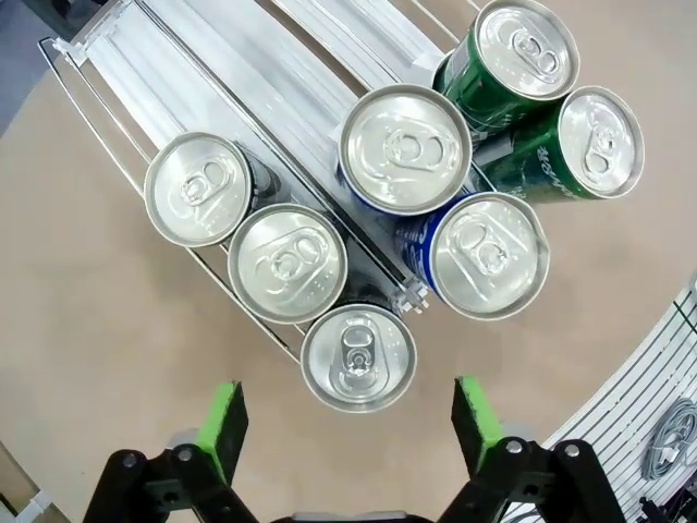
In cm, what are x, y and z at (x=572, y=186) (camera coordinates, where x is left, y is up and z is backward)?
(-9.9, 3.4, -15.2)

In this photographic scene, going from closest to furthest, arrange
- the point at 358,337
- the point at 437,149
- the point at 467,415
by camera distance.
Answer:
the point at 467,415
the point at 437,149
the point at 358,337

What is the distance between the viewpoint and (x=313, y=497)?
31.7 centimetres

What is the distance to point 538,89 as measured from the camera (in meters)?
0.141

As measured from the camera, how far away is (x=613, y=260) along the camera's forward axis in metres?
0.292

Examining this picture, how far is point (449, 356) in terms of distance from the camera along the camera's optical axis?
0.985 feet

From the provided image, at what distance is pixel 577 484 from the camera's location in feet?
0.238

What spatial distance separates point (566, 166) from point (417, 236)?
73mm

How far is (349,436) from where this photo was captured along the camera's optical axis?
1.011 ft

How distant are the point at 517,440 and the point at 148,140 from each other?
31.5 cm

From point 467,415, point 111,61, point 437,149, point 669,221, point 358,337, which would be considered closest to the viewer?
point 467,415

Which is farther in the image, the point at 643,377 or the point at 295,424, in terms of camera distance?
the point at 643,377

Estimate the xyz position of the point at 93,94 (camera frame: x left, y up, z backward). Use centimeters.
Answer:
(22.8, 15.1, -27.1)

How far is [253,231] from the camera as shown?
16.4 cm

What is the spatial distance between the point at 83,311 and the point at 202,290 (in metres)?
0.126

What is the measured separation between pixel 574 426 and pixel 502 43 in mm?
516

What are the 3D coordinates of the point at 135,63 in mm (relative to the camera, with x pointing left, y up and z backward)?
(181, 169, -265)

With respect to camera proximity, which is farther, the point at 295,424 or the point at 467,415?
the point at 295,424

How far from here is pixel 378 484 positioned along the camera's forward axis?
0.315 meters

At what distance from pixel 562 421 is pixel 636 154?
0.267 metres

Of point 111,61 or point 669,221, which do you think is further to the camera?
point 669,221

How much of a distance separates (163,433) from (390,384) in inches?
9.95

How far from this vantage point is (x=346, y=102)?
0.271m
